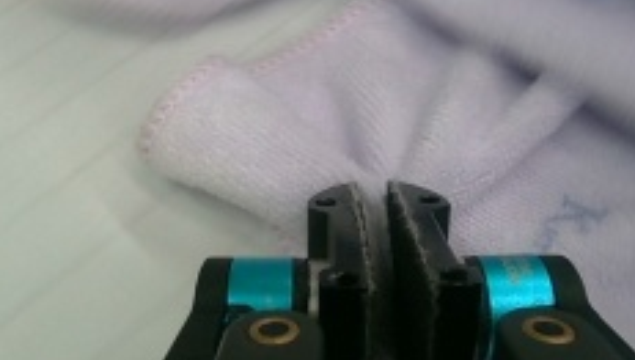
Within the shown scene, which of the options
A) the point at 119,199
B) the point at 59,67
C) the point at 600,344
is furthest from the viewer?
the point at 59,67

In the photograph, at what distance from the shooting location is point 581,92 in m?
0.112

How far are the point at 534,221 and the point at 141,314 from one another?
7.5 cm

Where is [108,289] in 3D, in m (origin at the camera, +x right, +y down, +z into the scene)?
(-0.042, 0.022, 0.118)

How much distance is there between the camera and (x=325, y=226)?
0.091 metres

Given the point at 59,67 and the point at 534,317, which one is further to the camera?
the point at 59,67

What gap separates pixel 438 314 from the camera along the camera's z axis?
74 millimetres

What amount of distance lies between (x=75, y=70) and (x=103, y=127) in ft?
0.067

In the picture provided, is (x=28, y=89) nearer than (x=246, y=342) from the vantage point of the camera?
No

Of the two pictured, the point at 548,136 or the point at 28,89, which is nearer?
the point at 548,136

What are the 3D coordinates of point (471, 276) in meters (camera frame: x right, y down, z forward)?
(0.019, 0.012, 0.075)

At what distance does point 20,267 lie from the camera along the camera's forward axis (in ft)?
0.401

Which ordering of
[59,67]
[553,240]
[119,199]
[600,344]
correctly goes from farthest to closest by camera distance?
[59,67] > [119,199] > [553,240] > [600,344]

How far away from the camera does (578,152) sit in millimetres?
110

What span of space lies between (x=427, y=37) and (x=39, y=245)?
0.094m

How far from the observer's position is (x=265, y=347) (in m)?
0.067

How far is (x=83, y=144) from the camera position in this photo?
5.39 inches

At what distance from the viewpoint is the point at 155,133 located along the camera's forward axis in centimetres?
12.4

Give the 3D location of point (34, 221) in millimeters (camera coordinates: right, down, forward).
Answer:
(-61, 9, 128)

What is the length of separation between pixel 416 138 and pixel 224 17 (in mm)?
68

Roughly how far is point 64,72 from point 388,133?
8.6 centimetres

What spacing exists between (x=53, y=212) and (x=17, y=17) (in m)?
0.064

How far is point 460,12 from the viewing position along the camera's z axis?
12.8cm
